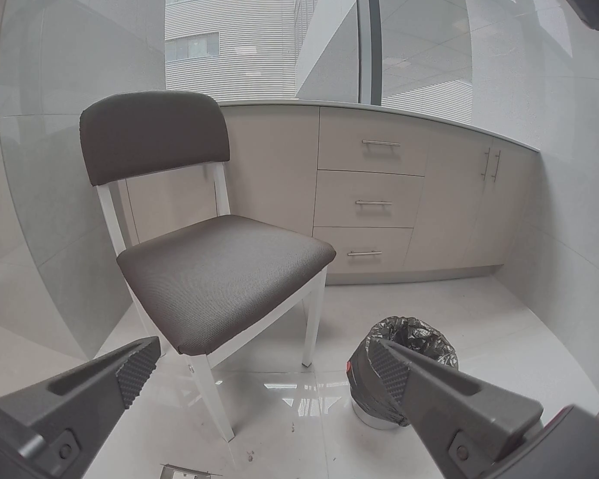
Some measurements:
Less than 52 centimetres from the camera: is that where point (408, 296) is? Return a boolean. false
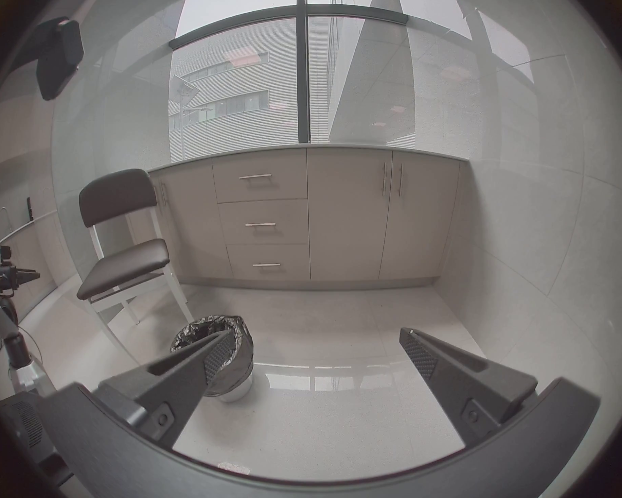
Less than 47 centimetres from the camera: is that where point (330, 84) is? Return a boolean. false
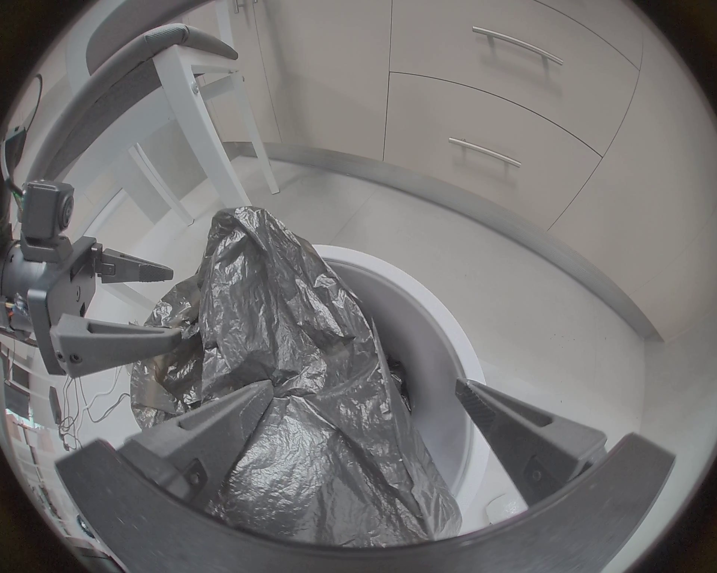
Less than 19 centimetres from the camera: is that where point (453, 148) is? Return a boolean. false
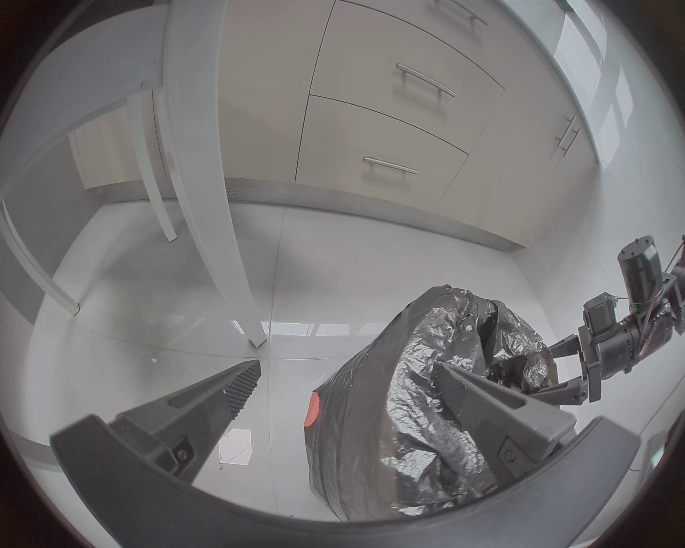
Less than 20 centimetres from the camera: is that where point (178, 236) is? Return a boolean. false
